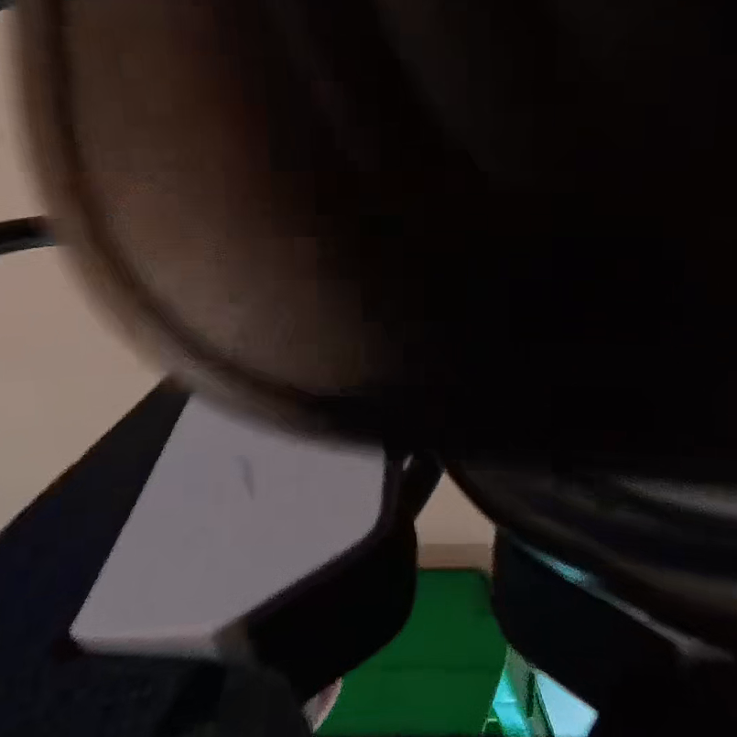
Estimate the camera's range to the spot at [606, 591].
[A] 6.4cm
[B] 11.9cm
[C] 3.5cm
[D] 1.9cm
[A]
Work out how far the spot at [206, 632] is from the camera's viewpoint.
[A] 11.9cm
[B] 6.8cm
[B]
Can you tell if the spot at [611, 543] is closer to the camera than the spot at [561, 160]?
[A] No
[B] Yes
[A]
